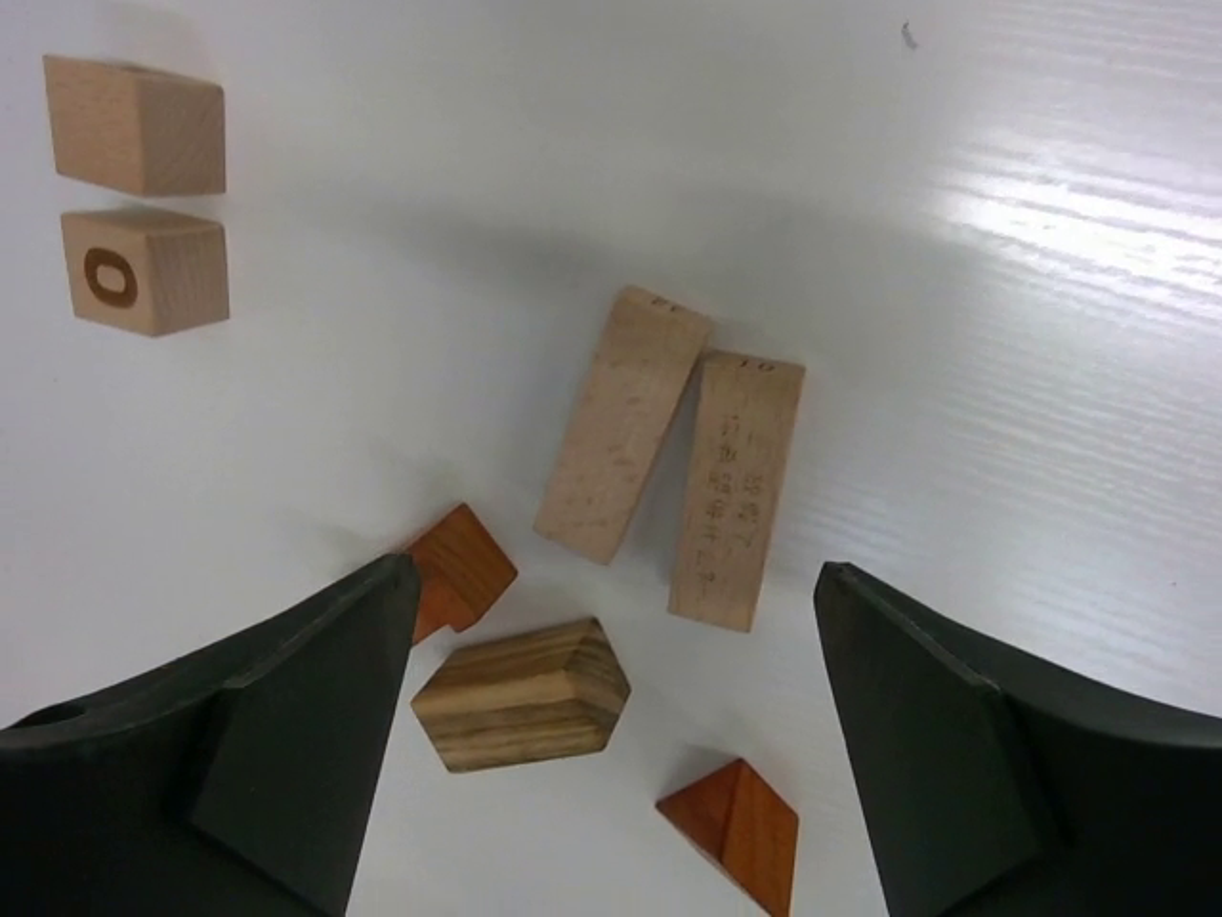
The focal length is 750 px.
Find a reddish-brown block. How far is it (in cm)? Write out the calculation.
Location: (461, 558)
Edges: (415, 538), (478, 620)
Size in the image = √((478 - 415)² + (620 - 538)²) = 103 px
Physical size ≈ 3.0 cm
Depth = focal length × physical size / size in the image = 750 × 3.0 / 103 = 21.8 cm
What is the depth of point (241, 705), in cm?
8.1
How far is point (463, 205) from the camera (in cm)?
20.4
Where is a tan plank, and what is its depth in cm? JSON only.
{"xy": [652, 344], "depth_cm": 19.0}
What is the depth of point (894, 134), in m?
0.17
